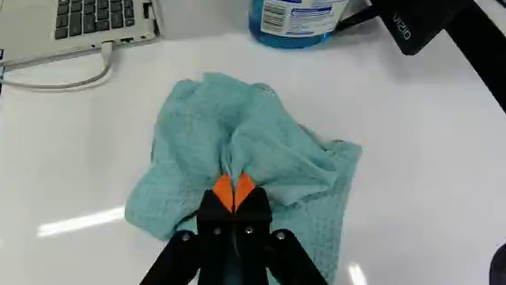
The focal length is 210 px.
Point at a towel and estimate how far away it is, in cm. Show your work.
Location: (221, 124)
Opposite edges: (153, 146), (346, 197)
Apparent size = √((346 − 153)² + (197 − 146)²) = 200 px
Real size ≈ 18.4 cm
Distance from the camera = focal length × real size / apparent size = 210 × 18.4 / 200 = 19.3 cm
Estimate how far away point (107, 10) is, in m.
0.278
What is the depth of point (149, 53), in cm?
27.0
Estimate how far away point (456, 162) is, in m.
0.224
